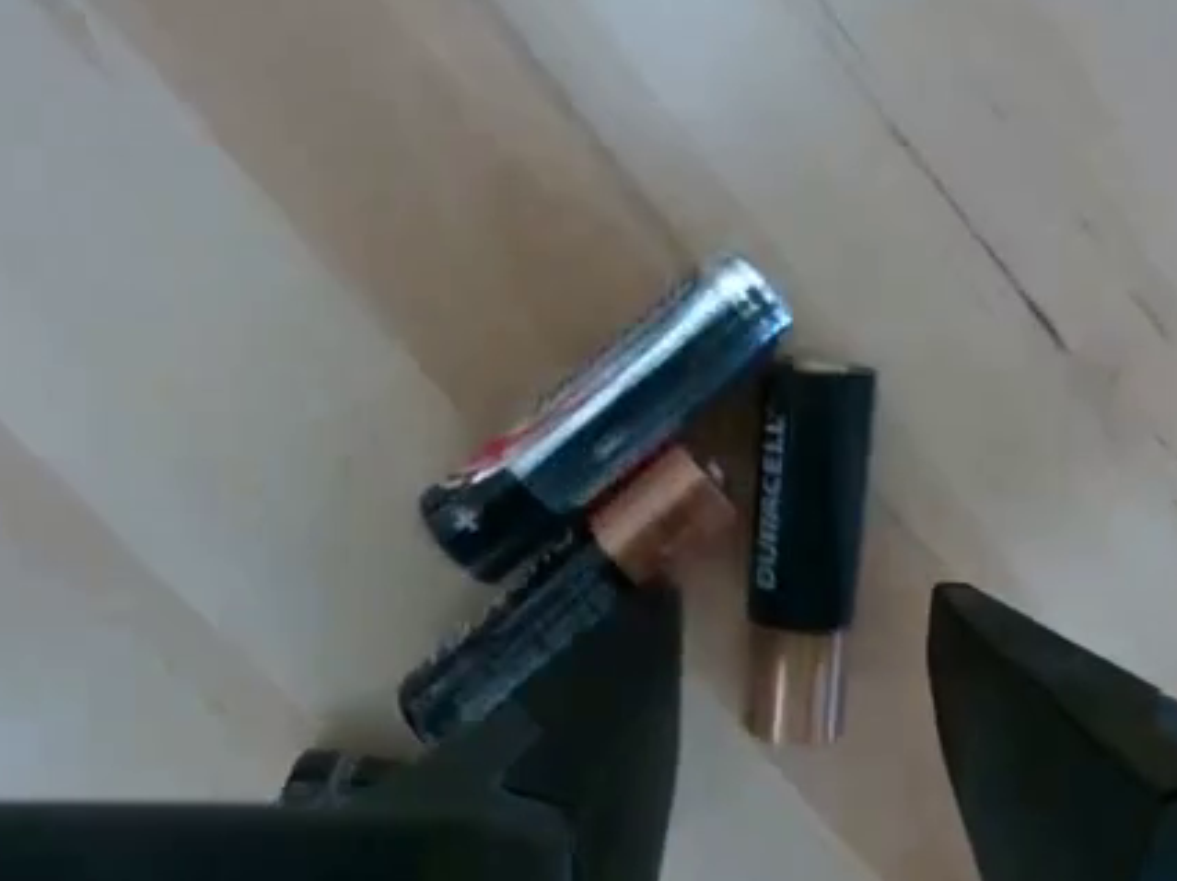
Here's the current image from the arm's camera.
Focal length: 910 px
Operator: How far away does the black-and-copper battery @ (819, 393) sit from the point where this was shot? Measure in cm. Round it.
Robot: 11 cm
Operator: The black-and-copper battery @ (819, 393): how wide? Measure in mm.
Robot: 14 mm
